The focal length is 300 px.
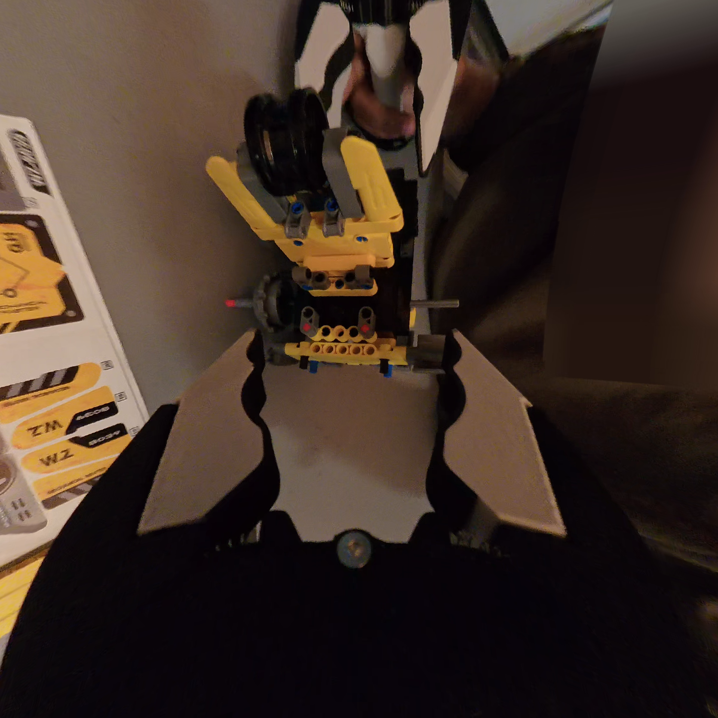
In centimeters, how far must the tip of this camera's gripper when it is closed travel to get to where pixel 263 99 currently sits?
9.4

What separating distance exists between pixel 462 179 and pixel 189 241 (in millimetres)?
424

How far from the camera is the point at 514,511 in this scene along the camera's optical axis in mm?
62

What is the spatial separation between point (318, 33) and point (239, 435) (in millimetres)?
256

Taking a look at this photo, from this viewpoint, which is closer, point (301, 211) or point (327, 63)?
point (301, 211)

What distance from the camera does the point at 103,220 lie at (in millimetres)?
160

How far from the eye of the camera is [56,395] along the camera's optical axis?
0.486 ft

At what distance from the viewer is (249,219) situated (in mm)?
122

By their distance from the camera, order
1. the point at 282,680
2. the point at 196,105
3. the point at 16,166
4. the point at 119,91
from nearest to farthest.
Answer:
the point at 282,680 → the point at 16,166 → the point at 119,91 → the point at 196,105

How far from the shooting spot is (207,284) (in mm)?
198

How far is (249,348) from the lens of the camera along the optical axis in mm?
117

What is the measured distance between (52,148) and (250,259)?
0.105 m

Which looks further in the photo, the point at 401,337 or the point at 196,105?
the point at 196,105

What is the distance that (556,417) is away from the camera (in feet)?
0.986

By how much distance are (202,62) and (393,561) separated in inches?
11.38

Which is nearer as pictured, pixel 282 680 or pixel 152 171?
pixel 282 680

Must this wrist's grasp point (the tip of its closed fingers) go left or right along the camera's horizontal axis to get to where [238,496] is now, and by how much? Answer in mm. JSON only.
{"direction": "left", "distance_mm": 26}

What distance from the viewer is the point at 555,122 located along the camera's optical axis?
301 mm

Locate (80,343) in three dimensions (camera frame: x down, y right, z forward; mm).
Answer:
(-8, -142, 154)

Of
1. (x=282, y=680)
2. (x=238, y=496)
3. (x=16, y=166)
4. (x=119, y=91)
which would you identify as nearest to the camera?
(x=282, y=680)

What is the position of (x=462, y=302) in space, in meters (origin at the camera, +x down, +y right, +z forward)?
(-0.070, 0.128, 0.372)

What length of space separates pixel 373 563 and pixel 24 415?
18.2 centimetres

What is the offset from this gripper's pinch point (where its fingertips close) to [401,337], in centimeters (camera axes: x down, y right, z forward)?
(0.3, 2.3, 0.9)

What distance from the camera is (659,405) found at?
0.236 meters

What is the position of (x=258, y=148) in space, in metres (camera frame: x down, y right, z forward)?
(-0.067, -0.032, 0.096)

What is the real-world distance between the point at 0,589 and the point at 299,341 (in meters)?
0.170

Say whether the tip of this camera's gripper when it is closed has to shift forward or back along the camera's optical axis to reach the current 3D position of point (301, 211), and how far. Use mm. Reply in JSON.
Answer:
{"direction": "back", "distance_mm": 32}
